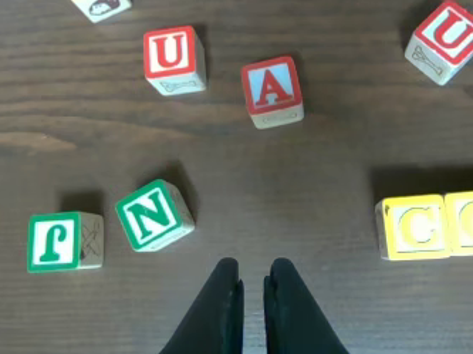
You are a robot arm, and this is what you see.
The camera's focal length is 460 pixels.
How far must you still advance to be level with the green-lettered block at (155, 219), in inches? ~4.9 inches
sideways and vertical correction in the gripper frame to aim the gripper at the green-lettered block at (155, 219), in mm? 49 millimetres to the left, 80 millimetres down
